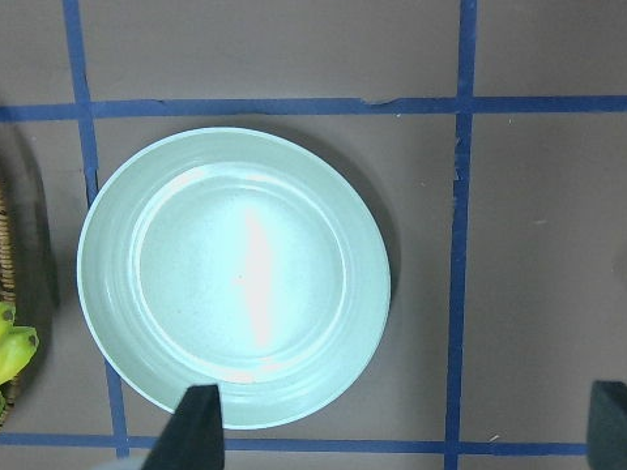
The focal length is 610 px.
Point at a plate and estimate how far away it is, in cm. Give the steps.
Location: (233, 260)
Endpoints: (81, 233), (386, 320)
Size in the image = sqrt((386 - 81)^2 + (320 - 233)^2) = 317 px
True size ≈ 19.8 cm
Depth = focal length * true size / size in the image = 610 * 19.8 / 317 = 38.1 cm
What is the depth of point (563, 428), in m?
0.428
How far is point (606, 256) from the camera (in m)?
0.395
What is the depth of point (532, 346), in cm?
41.3
